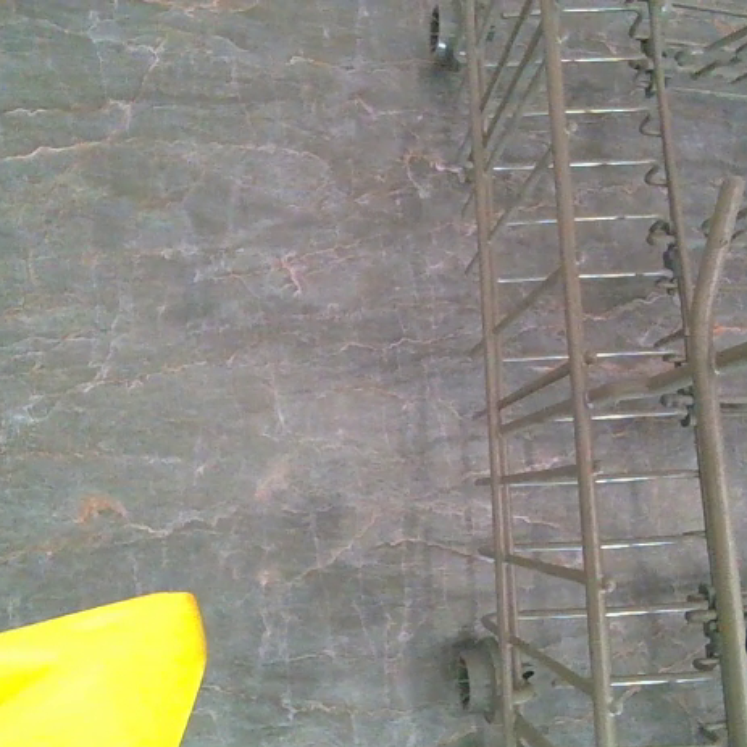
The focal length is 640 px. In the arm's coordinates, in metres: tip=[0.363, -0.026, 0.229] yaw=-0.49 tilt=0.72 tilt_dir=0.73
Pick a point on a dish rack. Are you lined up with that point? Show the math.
Dish rack: at (612, 112)
Where the gripper would land if lowered straight down: (345, 561)
Offset right in the picture: about 0.152 m
Offset up in the picture: about 0.260 m
Picture right, in the arm's axes = (cos(yaw), sin(yaw)) = (cos(-0.49), sin(-0.49)) = (0.882, -0.471)
Picture up, in the arm's axes = (-sin(yaw), cos(yaw)) = (0.471, 0.882)
Move = offset right * picture right + offset up * picture up = 0.152 * (0.882, -0.471) + 0.260 * (0.471, 0.882) = (0.257, 0.158) m
Goal = tip + move = (0.363, -0.026) + (0.257, 0.158) = (0.620, 0.132) m
Distance to move = sqrt(0.257^2 + 0.158^2) = 0.302 m
Lined up (within 0.02 m)? 0.302 >= 0.02, so no
